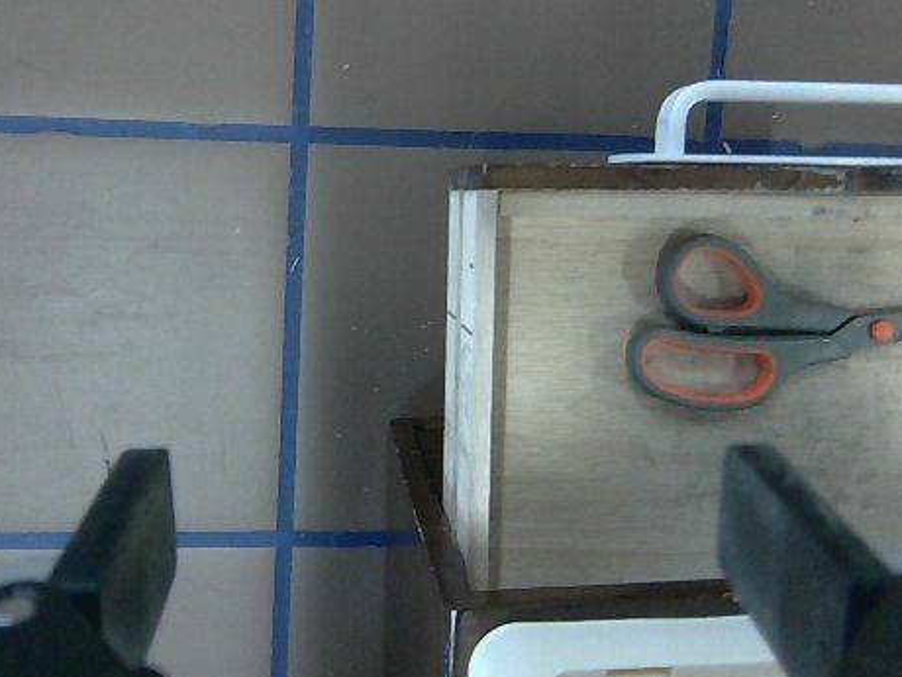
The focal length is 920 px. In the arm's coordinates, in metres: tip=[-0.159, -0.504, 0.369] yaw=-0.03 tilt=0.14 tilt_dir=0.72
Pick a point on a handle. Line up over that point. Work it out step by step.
Handle: at (720, 89)
Spot straight below the gripper: (351, 229)
Offset right in the picture ≈ 0.143 m
Offset up in the picture ≈ 0.071 m
Picture right, in the arm's axes = (cos(yaw), sin(yaw)) = (cos(-0.03), sin(-0.03)) = (1.000, -0.030)
Picture up, in the arm's axes = (-sin(yaw), cos(yaw)) = (0.030, 1.000)
Move = offset right × picture right + offset up × picture up = 0.143 × (1.000, -0.030) + 0.071 × (0.030, 1.000) = (0.145, 0.067) m
Target = tip + move = (-0.159, -0.504) + (0.145, 0.067) = (-0.014, -0.437) m
Length of the move = √(0.145² + 0.067²) = 0.160 m
Lined up to begin with (within 0.02 m)? 0.160 ≥ 0.02, so no
